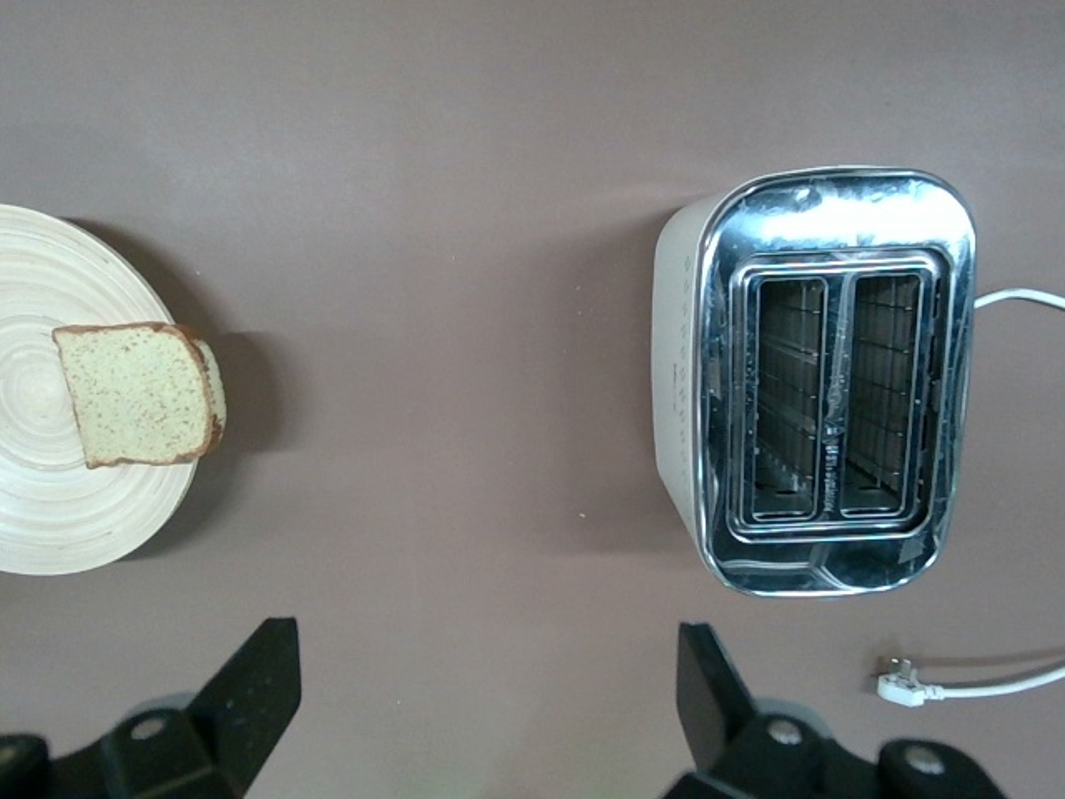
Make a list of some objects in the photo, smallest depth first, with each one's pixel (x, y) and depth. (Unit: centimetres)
silver toaster: [812, 330], 36.5 cm
white bread slice: [150, 393], 50.9 cm
white round plate: [59, 515], 55.0 cm

